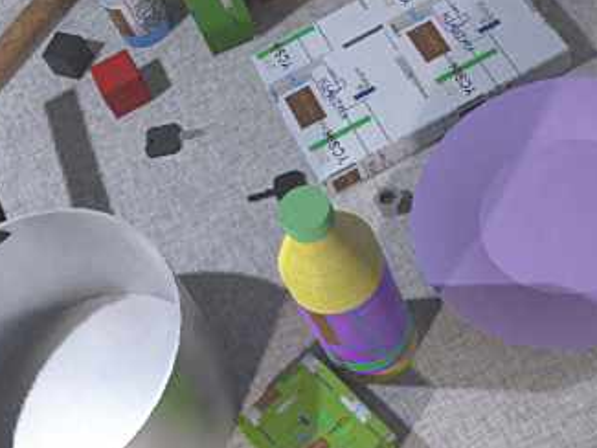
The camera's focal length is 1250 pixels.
From the lens, point 56,443 is about 86 cm away.
The Euclidean distance from point 214,401 to point 56,443 measures 13 cm.
The z-distance from the camera to point 313,43 is 96 cm.
In this image, the depth of point 61,390 is roughly 88 cm.
The Euclidean distance from point 564,291 to point 61,390 measures 35 cm.
Measured from the camera, point 214,401 is 80 cm away.
From point 518,197 to point 37,364 it is 36 cm.
